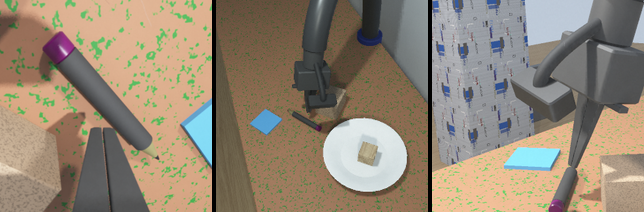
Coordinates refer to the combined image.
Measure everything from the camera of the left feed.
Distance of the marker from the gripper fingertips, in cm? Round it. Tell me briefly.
3 centimetres, roughly.

